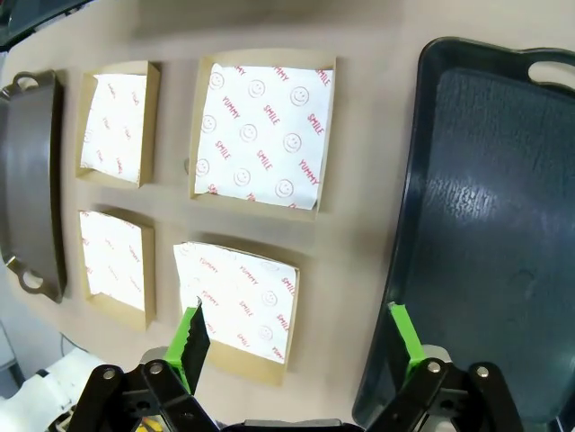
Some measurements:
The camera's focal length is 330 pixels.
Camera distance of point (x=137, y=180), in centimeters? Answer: 36.2 cm.
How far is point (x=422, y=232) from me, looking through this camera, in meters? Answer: 0.269 m.
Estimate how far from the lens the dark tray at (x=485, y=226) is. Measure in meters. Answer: 0.250 m.
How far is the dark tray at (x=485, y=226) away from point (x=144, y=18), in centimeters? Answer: 43.9 cm.
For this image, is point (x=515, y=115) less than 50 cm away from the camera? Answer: Yes.
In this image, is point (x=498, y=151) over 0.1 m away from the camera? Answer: Yes.
